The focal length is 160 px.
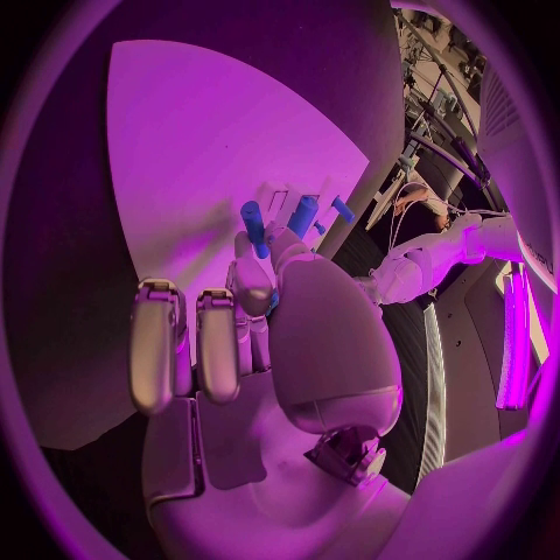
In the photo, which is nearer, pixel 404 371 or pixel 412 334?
pixel 404 371

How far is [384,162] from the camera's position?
361mm

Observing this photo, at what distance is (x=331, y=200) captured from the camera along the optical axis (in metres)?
0.250

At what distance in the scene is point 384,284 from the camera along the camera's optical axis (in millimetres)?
313

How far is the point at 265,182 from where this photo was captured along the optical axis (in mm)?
129

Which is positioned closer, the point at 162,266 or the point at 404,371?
the point at 162,266

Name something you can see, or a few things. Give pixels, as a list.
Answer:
- small blue plastic peg (253, 225)

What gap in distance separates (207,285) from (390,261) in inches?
15.28

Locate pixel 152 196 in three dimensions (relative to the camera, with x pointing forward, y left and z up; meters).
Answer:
(0.069, 0.071, 0.038)

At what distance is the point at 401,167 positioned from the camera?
981 mm

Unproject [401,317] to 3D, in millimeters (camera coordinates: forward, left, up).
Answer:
(1649, -1661, -406)

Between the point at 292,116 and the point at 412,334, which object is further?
the point at 412,334

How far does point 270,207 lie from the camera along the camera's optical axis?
0.138 m

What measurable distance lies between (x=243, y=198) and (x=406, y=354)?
209.9 cm

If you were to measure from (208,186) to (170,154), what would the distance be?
0.106ft

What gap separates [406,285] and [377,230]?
2400 millimetres

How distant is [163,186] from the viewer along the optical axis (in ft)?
0.232

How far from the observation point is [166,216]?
8.4cm
